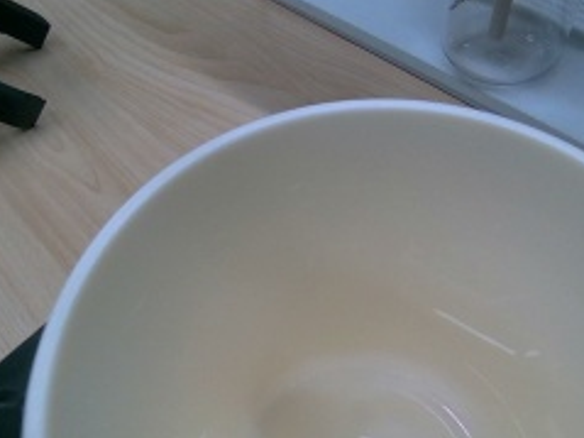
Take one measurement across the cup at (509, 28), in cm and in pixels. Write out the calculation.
Actual span ≈ 6.8 cm
Opposite edges: (445, 28), (570, 28)
Apparent span = 570 - 445 = 125 px
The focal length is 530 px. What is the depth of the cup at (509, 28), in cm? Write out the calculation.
Depth = focal length * actual span / apparent span = 530 * 6.8 / 125 = 28.8 cm
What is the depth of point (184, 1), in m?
0.422
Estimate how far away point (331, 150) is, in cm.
9.3
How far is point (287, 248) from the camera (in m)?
0.107
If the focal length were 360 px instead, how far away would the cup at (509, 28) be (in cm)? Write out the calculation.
Depth = focal length * actual span / apparent span = 360 * 6.8 / 125 = 19.6 cm
